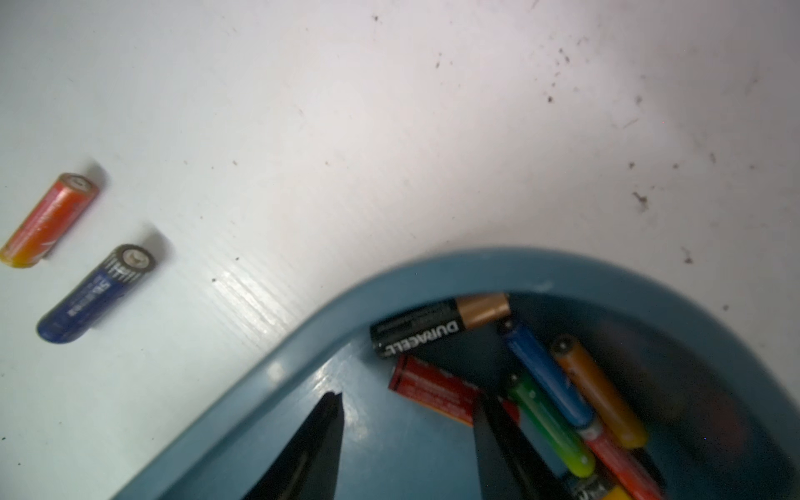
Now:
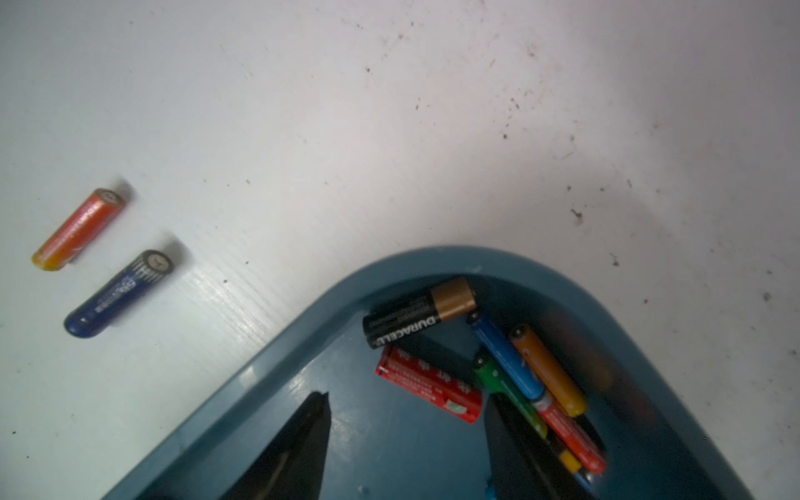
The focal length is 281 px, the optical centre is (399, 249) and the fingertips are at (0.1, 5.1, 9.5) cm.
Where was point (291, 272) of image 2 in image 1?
[288, 270]
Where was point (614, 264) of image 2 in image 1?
[687, 261]
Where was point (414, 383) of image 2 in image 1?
[434, 397]
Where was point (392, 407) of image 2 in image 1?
[408, 425]
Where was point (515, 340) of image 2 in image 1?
[558, 355]
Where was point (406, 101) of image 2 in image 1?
[423, 57]
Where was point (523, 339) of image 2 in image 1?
[569, 355]
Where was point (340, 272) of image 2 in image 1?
[345, 271]
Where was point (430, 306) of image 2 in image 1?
[452, 310]
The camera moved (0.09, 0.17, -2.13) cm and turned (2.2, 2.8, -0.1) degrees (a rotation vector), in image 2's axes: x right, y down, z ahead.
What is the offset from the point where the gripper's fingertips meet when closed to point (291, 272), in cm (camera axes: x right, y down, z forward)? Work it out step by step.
Same point in image 1: (288, 270)
Lens distortion: small
With the camera's turn undone = (288, 270) rotated by (-2.2, -2.8, 0.1) degrees = (271, 281)
Disparity in x = 271 - 291 = -20 px
Pixels from centre = 271 - 399 = -128 px
Depth = (focal length × move right - pixels from centre × move ahead) / disparity = (281 × 0.09 - (-128) × (-2.13)) / (-20) = (25.29 - 272.64) / (-20) = -247.35 / (-20) = 12.4 cm
Right of the camera = (x - centre x) × depth / focal length = (291 - 399) × 12.4 / 281 = -4.8 cm
Down from the camera = (y - centre y) × depth / focal length = (272 - 249) × 12.4 / 281 = 1.0 cm
Offset = (right, down, depth) - fingertips = (-4.8, 1.0, 12.4) - (0.1, 5.1, 9.5) = (-4.9, -4.1, 2.9) cm
Would the fingertips close on that exact spot? no
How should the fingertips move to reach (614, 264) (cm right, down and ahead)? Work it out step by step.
Same point in image 1: (687, 261)
Lens distortion: small
With the camera's turn undone = (687, 261) rotated by (-2.2, -2.8, 0.1) degrees = (661, 271)
Disparity in x = 661 - 614 = 47 px
Pixels from centre = 661 - 399 = 262 px
Depth = (focal length × move right - pixels from centre × move ahead) / disparity = (281 × 0.09 - 262 × (-2.13)) / 47 = (25.29 - (-558.06)) / 47 = 583.35 / 47 = 12.4 cm
Right of the camera = (x - centre x) × depth / focal length = (614 - 399) × 12.4 / 281 = 9.5 cm
Down from the camera = (y - centre y) × depth / focal length = (264 - 249) × 12.4 / 281 = 0.7 cm
Offset = (right, down, depth) - fingertips = (9.5, 0.7, 12.4) - (0.1, 5.1, 9.5) = (9.4, -4.4, 2.9) cm
Would the fingertips close on that exact spot? no
